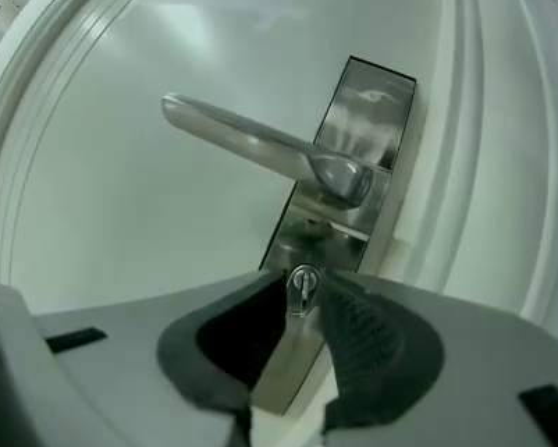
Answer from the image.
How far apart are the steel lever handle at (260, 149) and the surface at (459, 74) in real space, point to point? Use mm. 182
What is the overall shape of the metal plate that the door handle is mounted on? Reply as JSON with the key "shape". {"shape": "long rectangle"}
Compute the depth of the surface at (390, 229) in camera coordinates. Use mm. 149
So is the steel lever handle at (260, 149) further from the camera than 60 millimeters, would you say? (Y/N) Y
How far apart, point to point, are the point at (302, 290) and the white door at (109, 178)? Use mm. 231
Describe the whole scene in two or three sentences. A white door with a shiny metal lever handle on a long backplate appears tilted in the view, with pale molded trim along the right side. Two dark gripper fingers reach in from the bottom, on either side of the small round silver lock fitting below the handle.
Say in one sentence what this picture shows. A gripper with dark fingertips is positioned at the lock of a white door, just below its shiny metal lever handle.
